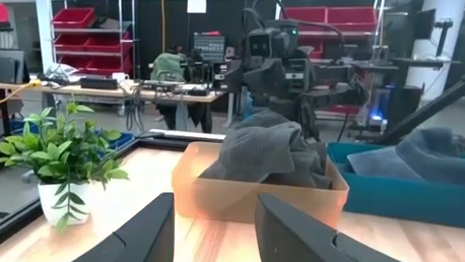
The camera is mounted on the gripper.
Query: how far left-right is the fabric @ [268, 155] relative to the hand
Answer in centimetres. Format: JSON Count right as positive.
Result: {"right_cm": 10.3}
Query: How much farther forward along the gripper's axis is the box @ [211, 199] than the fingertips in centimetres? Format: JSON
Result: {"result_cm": 33.6}
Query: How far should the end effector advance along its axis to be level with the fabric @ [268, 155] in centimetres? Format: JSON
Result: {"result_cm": 33.3}
